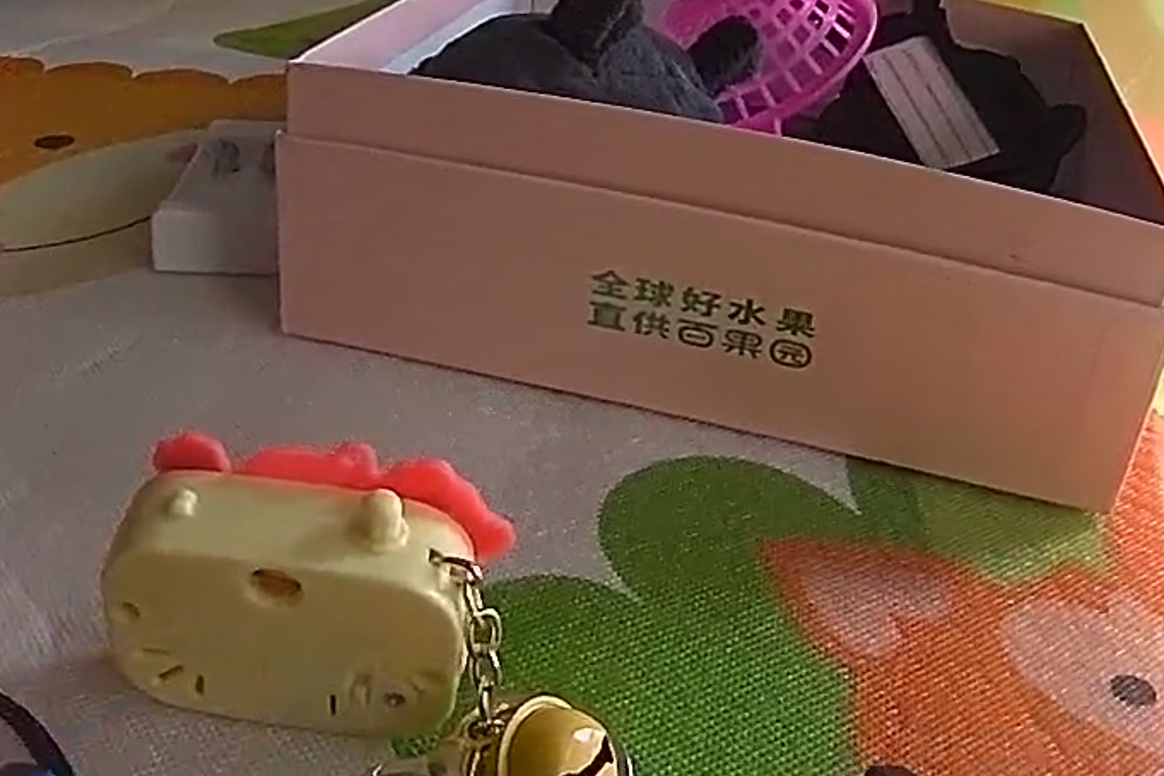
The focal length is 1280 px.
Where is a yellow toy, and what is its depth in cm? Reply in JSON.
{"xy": [284, 583], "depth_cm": 18.5}
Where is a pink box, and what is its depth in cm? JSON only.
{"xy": [903, 313], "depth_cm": 25.2}
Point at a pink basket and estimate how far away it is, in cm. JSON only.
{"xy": [817, 28], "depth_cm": 35.4}
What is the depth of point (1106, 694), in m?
0.214
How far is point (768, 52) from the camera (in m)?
0.353
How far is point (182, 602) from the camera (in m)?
0.187
